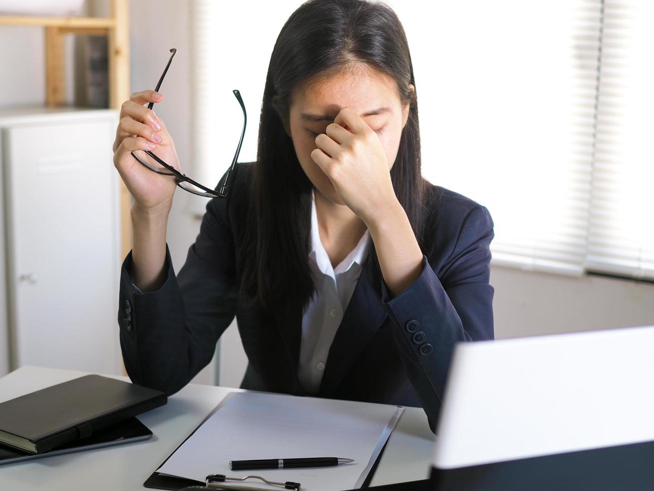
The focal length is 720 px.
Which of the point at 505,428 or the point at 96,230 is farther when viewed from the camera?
the point at 96,230

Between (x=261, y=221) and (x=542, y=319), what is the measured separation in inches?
50.2

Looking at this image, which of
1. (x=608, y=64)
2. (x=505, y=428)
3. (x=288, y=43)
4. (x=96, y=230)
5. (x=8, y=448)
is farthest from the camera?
(x=96, y=230)

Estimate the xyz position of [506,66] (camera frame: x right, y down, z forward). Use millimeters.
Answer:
(572, -572, 2291)

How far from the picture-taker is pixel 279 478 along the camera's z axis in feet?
2.98

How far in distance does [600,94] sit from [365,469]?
1.62m

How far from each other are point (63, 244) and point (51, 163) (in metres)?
0.29

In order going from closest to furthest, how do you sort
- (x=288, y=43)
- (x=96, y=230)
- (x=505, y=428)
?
(x=505, y=428)
(x=288, y=43)
(x=96, y=230)

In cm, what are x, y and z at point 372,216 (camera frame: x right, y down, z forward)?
(7, -4, 108)

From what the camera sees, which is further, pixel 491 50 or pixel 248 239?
pixel 491 50

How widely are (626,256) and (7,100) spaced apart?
7.51 ft

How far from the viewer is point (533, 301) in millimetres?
2352

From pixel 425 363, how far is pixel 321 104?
0.44 metres

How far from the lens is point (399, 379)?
132 centimetres

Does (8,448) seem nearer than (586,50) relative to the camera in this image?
Yes

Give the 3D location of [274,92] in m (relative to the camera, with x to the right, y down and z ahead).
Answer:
(-0.10, -0.28, 1.32)

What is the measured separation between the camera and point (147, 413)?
3.73 feet

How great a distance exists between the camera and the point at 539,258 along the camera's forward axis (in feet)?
7.70

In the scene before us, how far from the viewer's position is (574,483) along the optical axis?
1.98 ft

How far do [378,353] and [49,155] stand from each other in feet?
5.36

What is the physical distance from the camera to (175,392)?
48.0 inches

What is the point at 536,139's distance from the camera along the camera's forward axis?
228cm

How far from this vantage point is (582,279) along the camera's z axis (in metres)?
2.26
